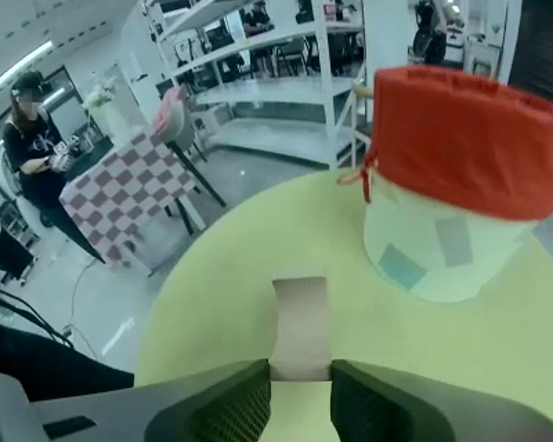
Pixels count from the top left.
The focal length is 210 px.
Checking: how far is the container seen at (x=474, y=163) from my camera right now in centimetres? Approximately 8.3 cm
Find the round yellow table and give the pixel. (x=191, y=315)
